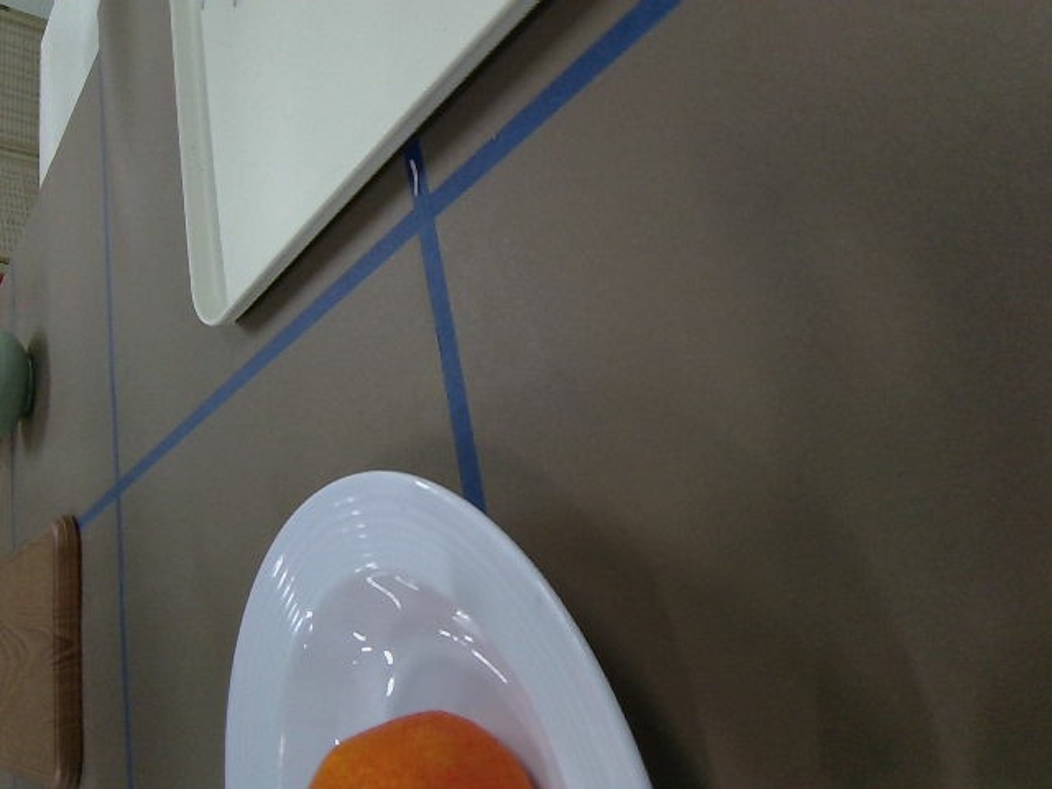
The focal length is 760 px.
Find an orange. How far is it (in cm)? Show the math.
Position in the image: (436, 748)
Edges: (332, 749), (508, 749)
Size in pixels = 508 - 332 = 176 px
Real size ≈ 4.9 cm
Distance from the camera = focal length * real size / size in pixels = 760 * 4.9 / 176 = 21.2 cm
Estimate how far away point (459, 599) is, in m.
0.206
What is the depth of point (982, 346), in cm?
14.4
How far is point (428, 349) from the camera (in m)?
0.278
